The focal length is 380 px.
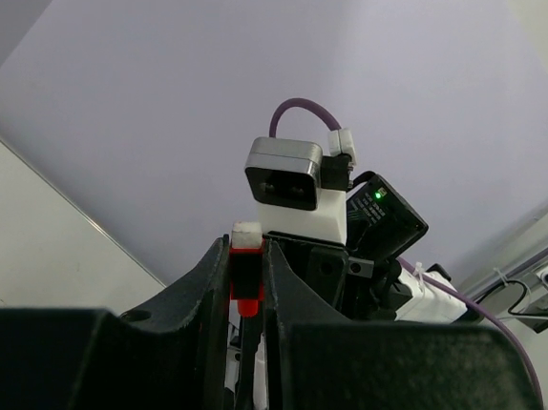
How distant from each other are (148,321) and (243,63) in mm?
705

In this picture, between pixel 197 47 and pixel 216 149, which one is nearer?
pixel 197 47

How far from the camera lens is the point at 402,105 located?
0.74 m

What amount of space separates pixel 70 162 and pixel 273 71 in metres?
0.46

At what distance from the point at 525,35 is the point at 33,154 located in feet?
3.26

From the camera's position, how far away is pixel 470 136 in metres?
0.76

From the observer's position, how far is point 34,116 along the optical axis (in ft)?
2.41

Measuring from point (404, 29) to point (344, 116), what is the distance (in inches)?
7.48

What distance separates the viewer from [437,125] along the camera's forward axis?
752mm

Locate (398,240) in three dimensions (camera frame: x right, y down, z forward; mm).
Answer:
(95, 27, 289)

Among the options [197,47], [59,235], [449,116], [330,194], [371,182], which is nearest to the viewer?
[330,194]

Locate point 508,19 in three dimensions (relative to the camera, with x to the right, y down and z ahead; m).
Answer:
(0.431, -0.342, 0.690)

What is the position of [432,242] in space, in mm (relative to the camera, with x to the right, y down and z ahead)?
(352, 84, 836)

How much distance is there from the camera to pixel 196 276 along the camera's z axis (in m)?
0.10

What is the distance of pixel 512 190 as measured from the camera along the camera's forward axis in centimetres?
80.1

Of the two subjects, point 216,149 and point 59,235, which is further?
point 216,149

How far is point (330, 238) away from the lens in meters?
0.23

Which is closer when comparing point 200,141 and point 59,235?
point 59,235

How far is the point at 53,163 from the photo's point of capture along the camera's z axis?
76.5cm

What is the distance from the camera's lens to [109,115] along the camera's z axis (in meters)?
0.74

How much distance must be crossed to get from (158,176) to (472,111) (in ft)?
2.13

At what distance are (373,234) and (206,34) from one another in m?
0.57

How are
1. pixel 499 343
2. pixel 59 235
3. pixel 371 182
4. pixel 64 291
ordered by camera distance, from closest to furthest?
pixel 499 343 → pixel 371 182 → pixel 64 291 → pixel 59 235
